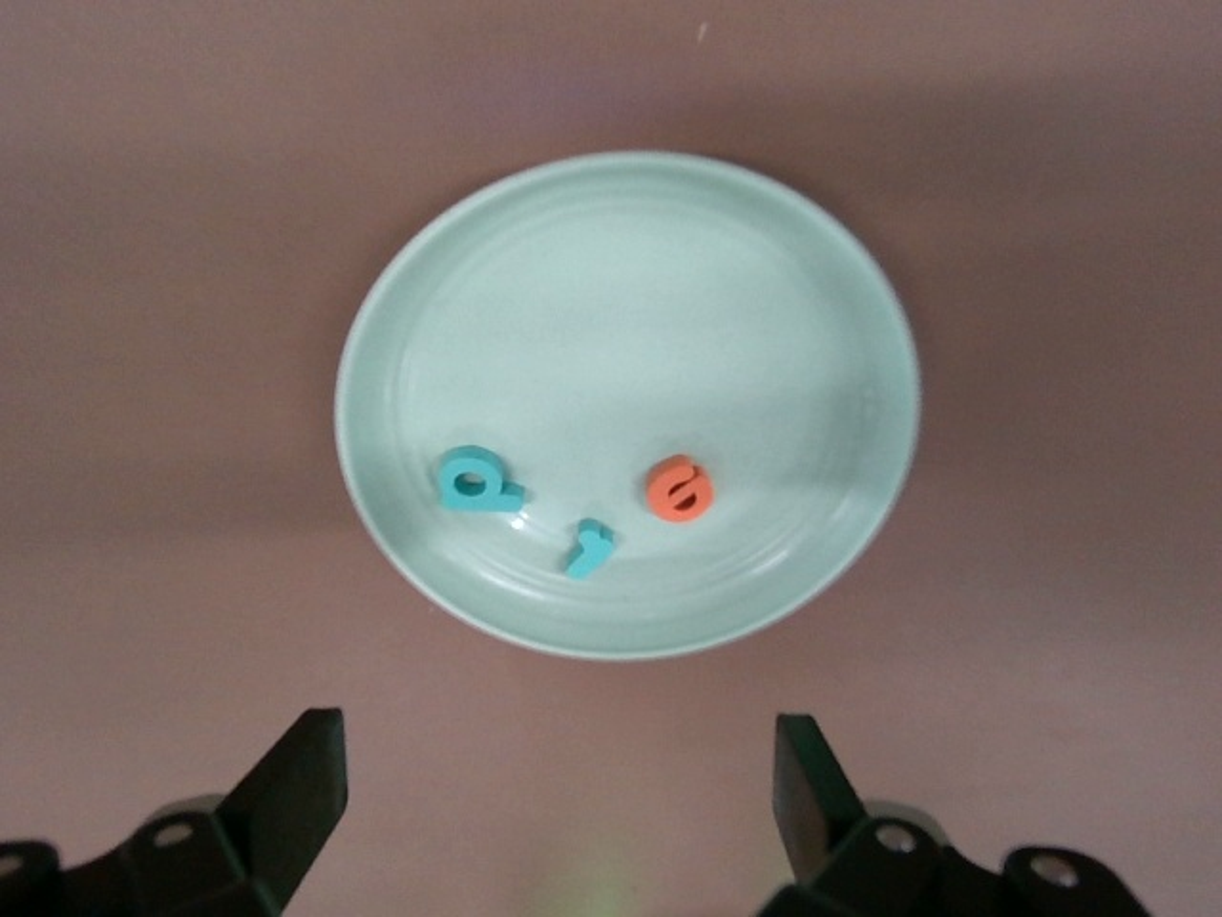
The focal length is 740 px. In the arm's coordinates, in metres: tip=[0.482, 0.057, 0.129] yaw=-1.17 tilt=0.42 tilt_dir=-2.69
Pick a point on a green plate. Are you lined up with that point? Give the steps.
Green plate: pixel (631, 249)
Where the gripper would land: (574, 442)
Error right in the picture ≈ 0.020 m
Error up in the picture ≈ 0.073 m
Picture right, in the arm's axes = (cos(yaw), sin(yaw)) = (cos(-1.17), sin(-1.17)) = (0.390, -0.921)
Picture up, in the arm's axes = (-sin(yaw), cos(yaw)) = (0.921, 0.390)
Move = error right × picture right + error up × picture up = 0.020 × (0.390, -0.921) + 0.073 × (0.921, 0.390) = (0.075, 0.010) m
Target = tip + move = (0.482, 0.057) + (0.075, 0.010) = (0.557, 0.067) m
Length of the move = √(0.075² + 0.010²) = 0.076 m
Lined up (within 0.02 m)? 0.076 ≥ 0.02, so no
